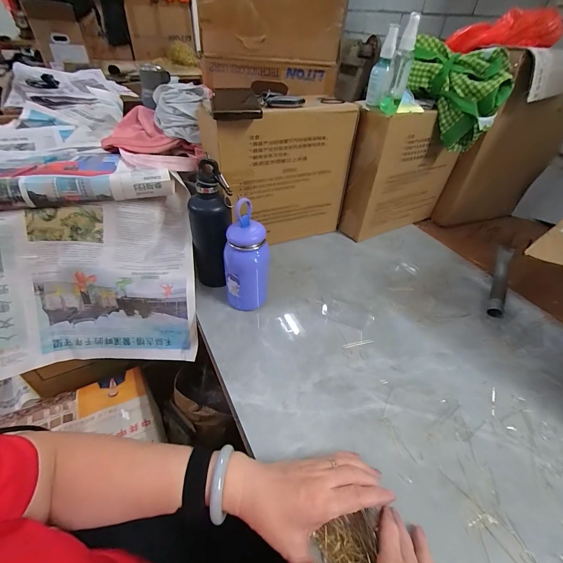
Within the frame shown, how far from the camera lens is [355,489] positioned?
0.293 m

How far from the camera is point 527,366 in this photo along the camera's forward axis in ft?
1.576

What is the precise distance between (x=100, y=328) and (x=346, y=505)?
48.9 centimetres

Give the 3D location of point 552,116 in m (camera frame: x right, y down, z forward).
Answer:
(0.667, -0.406, 0.728)

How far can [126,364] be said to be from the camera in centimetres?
76.5

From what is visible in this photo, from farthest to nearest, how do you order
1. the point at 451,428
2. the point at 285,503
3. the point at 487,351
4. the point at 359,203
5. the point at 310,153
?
1. the point at 359,203
2. the point at 310,153
3. the point at 487,351
4. the point at 451,428
5. the point at 285,503

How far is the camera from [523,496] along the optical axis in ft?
1.124

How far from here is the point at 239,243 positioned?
1.445 ft

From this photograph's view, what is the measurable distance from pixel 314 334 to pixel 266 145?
13.71 inches

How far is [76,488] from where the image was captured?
279 mm

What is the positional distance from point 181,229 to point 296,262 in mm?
242

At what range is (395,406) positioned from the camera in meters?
0.416

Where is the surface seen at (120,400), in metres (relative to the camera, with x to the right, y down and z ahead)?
(-0.364, 0.270, 0.670)

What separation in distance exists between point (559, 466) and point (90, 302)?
73.4cm

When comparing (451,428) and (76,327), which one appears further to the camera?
(76,327)

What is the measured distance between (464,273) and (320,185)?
15.05 inches

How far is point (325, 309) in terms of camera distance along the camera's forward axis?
54.7 centimetres

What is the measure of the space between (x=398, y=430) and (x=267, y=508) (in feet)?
0.653

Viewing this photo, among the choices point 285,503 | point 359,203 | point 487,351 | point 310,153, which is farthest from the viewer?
point 359,203

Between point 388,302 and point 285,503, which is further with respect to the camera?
point 388,302

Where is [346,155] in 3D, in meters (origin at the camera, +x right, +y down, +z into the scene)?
(0.137, -0.265, 0.621)

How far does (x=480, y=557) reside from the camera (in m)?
0.299

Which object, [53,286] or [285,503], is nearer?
[285,503]
